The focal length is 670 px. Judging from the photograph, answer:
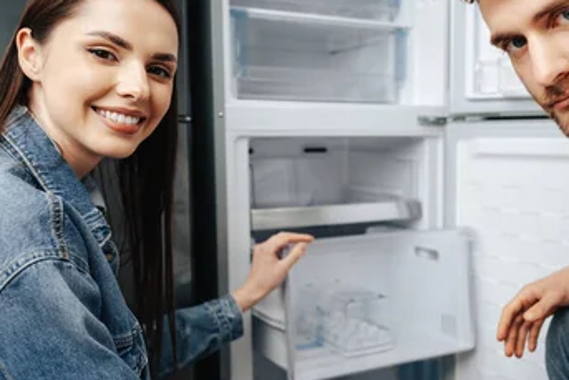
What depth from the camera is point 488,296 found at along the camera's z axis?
5.19ft

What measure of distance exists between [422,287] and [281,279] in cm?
48

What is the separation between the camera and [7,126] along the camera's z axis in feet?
3.01

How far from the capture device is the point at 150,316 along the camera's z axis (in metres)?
1.24

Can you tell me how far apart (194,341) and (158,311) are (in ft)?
0.36

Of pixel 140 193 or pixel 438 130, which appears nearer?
pixel 140 193

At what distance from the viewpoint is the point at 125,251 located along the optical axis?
4.32ft

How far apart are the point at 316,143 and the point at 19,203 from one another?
46.4 inches

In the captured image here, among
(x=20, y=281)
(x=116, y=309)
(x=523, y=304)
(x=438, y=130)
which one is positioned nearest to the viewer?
(x=20, y=281)

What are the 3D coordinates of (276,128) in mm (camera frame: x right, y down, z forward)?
(-16, -134, 1480)

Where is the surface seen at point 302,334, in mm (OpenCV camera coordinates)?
(48, 369, 1710)

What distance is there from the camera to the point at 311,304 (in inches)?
68.9

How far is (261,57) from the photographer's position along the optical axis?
6.01ft

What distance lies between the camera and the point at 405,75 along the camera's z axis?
1802 mm

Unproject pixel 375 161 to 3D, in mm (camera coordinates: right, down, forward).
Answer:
(262, -81, 1901)

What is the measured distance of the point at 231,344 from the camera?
150 cm

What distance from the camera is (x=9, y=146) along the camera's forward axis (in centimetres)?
89

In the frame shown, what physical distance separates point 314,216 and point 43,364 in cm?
89

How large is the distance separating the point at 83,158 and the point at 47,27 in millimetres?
182

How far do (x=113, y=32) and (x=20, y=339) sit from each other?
417mm

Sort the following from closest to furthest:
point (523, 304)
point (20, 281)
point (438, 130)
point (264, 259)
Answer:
point (20, 281), point (523, 304), point (264, 259), point (438, 130)

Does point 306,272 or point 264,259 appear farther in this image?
point 306,272

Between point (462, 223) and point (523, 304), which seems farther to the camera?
point (462, 223)
